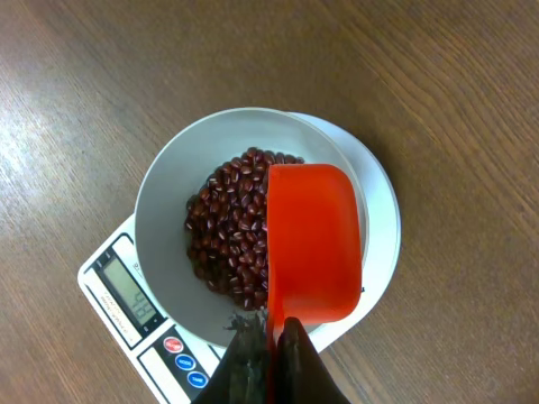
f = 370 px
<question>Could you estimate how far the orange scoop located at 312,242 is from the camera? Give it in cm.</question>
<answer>10.8 centimeters</answer>
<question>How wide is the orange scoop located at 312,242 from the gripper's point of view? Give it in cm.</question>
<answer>2.9 centimeters</answer>
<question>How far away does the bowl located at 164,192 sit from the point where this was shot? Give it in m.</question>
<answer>0.205 meters</answer>
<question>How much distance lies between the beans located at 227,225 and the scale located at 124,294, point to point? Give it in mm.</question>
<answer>108 millimeters</answer>
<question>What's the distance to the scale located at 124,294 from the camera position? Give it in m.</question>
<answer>0.264 meters</answer>
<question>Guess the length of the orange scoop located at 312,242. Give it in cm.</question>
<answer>5.1 centimeters</answer>
